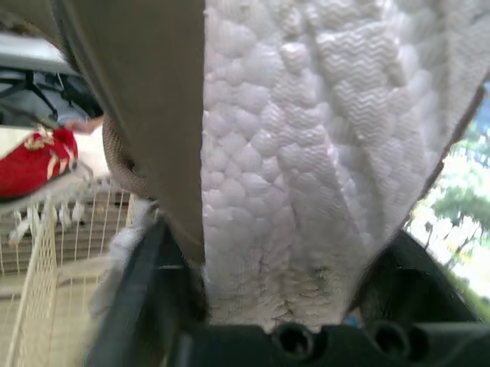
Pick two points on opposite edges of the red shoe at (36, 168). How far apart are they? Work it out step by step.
Real size ~ 7.2 cm
Endpoints: (22, 143), (45, 183)
Size in the image = sqrt((45 - 22)**2 + (183 - 143)**2) = 46 px
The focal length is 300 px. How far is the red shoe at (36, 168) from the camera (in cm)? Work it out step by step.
Distance from the camera = focal length * real size / size in the image = 300 * 7.2 / 46 = 47.0 cm
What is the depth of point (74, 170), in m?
0.528
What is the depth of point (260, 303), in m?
0.072
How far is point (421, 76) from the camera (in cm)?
6.1
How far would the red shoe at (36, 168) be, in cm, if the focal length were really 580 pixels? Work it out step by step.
Distance from the camera = focal length * real size / size in the image = 580 * 7.2 / 46 = 90.8 cm
